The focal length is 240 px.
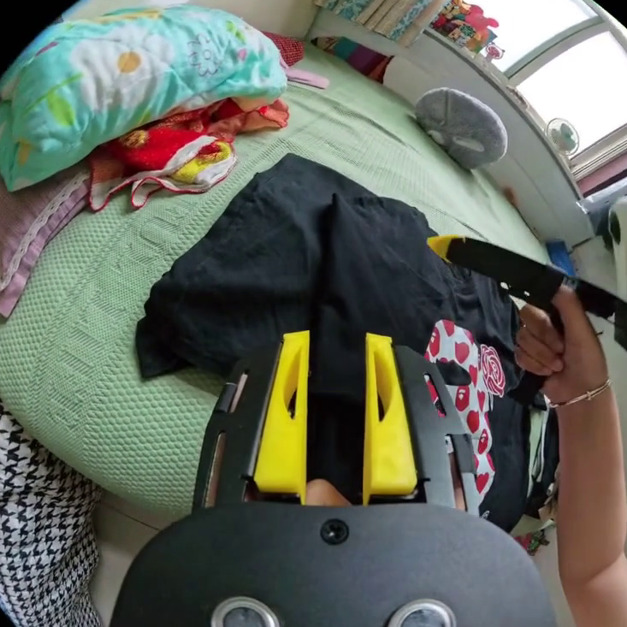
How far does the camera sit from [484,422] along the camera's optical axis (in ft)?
1.02

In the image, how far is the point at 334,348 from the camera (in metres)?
0.24

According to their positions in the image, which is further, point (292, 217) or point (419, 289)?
point (419, 289)

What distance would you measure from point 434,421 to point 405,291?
257 millimetres

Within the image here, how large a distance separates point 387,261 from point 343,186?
141 millimetres

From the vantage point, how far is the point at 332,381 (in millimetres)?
225

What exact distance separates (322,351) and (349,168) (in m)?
0.36

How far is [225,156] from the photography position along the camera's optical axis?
0.957 feet

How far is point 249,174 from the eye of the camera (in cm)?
31.4

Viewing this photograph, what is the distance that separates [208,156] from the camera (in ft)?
0.92

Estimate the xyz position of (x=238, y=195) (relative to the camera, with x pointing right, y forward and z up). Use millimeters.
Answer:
(-89, 262, 139)

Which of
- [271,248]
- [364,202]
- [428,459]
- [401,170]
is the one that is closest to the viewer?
[428,459]

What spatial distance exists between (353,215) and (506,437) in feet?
1.59

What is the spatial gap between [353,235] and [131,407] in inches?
11.95

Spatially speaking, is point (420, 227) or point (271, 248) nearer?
point (271, 248)

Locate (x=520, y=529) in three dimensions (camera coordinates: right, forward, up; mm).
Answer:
(520, 286, -529)

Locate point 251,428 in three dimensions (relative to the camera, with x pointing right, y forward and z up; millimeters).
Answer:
(-21, 73, -38)

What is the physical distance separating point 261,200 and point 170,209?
0.360 ft

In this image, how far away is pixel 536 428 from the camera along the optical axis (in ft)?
1.21

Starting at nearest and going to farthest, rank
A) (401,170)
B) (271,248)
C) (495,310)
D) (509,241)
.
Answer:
1. (271,248)
2. (495,310)
3. (401,170)
4. (509,241)

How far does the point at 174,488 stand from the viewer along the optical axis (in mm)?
167

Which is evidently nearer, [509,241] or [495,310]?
[495,310]

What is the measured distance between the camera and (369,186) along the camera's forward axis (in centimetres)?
41.0
